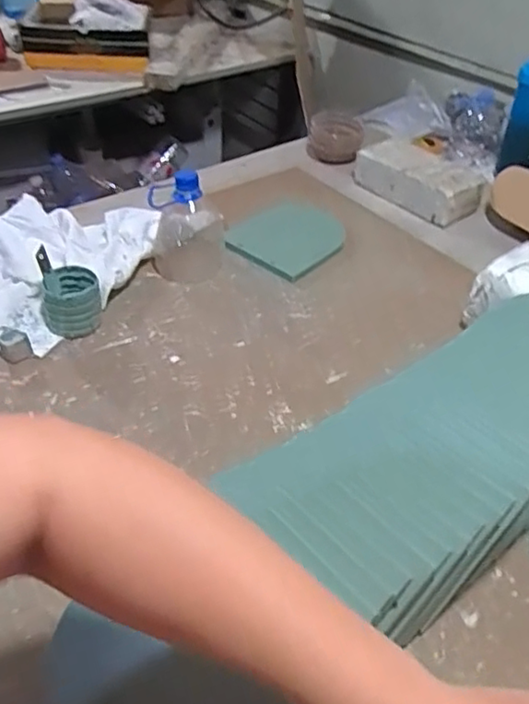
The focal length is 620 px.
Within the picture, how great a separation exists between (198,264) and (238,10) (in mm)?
1470

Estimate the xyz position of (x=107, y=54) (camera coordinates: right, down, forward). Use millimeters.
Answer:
(-411, -776, 1632)

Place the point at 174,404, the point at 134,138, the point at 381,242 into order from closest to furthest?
the point at 174,404 < the point at 381,242 < the point at 134,138

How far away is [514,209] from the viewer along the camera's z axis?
1037 millimetres

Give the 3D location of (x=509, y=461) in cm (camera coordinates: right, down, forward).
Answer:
(20.1, 9.0, 51.0)

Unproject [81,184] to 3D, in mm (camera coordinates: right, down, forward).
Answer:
(-555, -507, 1888)

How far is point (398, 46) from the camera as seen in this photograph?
147.7 cm

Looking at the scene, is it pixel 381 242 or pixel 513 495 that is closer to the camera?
pixel 513 495

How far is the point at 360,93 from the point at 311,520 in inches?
51.95

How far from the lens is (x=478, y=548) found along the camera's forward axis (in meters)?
0.48

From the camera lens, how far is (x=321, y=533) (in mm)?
454

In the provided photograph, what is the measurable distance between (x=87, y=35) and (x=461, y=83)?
0.95m

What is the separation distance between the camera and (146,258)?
87.9 centimetres

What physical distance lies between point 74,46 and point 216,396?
132.8 cm

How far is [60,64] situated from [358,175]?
0.98m

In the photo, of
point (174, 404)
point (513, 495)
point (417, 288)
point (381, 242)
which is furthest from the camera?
point (381, 242)

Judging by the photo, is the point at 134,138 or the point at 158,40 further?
the point at 134,138

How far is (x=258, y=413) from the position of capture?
68.7 centimetres

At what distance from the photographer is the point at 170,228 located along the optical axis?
2.975 feet

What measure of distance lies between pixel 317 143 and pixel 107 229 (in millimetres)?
479

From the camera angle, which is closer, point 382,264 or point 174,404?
point 174,404

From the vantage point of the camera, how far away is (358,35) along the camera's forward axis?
5.446 ft

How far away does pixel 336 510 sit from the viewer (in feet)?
1.53
